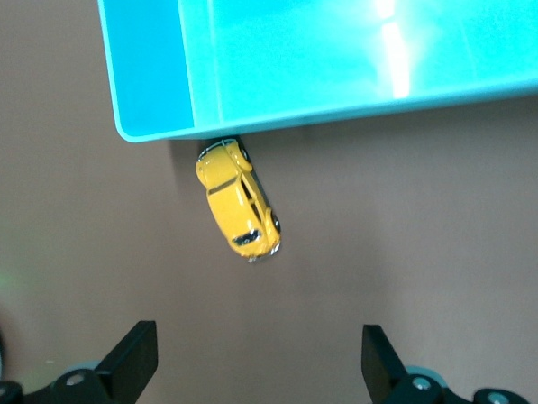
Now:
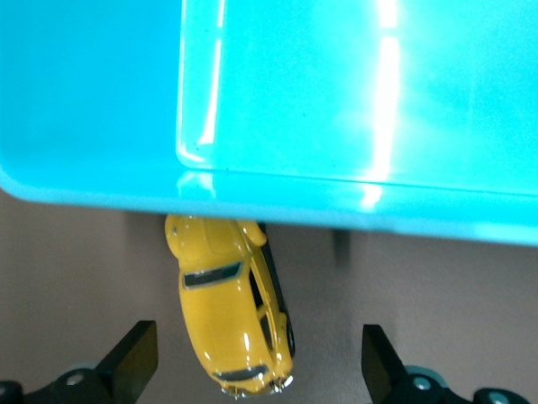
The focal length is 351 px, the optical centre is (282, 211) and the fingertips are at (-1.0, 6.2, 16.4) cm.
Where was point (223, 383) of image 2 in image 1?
[239, 248]
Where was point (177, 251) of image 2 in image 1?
[203, 180]
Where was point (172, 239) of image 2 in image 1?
[200, 174]
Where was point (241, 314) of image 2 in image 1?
[239, 202]
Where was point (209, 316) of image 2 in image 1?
[223, 205]
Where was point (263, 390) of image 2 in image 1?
[264, 253]
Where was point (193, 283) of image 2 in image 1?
[213, 192]
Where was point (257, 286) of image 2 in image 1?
[247, 188]
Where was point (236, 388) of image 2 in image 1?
[248, 251]
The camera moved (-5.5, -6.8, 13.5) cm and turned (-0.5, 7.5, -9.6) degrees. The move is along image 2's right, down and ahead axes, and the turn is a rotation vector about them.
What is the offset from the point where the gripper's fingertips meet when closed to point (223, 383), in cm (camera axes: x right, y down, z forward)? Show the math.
In image 1: (239, 248)
Lens distortion: small
Corrected for the turn = (239, 248) rotated by (0.5, -7.5, 9.6) degrees = (186, 234)
Parallax in y = 234 − 383 = -149 px
Pixels from centre = 234 − 211 = 23 px
Depth = (focal length × move down − pixels from centre × move ahead) ÷ parallax = (351 × (-6.8) − 23 × 13.5) ÷ (-149) = (-2386.8 − 310.5) ÷ (-149) = -2697.3 ÷ (-149) = 18.1 cm
Right of the camera = (x − centre x) × depth ÷ focal length = (223 − 282) × 18.1 ÷ 351 = -3.0 cm
Down from the camera = (y − centre y) × depth ÷ focal length = (383 − 211) × 18.1 ÷ 351 = 8.9 cm
Offset = (right, down, depth) − fingertips = (-3.0, 8.9, 18.1) − (-1.0, 6.2, 16.4) = (-2.0, 2.7, 1.7) cm
Would the fingertips close on that exact spot? no
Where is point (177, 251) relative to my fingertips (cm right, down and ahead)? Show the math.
In image 1: (203, 180)
Lens distortion: small
Corrected for the turn = (203, 180) rotated by (0.5, -7.5, 9.6) degrees = (160, 158)
Parallax in y = 158 − 251 = -93 px
Pixels from centre = 158 − 211 = -53 px
Depth = (focal length × move down − pixels from centre × move ahead) ÷ parallax = (351 × (-6.8) − (-53) × 13.5) ÷ (-93) = (-2386.8 − (-715.5)) ÷ (-93) = -1671.3 ÷ (-93) = 18.0 cm
Right of the camera = (x − centre x) × depth ÷ focal length = (177 − 282) × 18.0 ÷ 351 = -5.4 cm
Down from the camera = (y − centre y) × depth ÷ focal length = (251 − 211) × 18.0 ÷ 351 = 2.1 cm
Offset = (right, down, depth) − fingertips = (-5.4, 2.1, 18.0) − (-1.0, 6.2, 16.4) = (-4.4, -4.1, 1.6) cm
Would the fingertips close on that exact spot? no
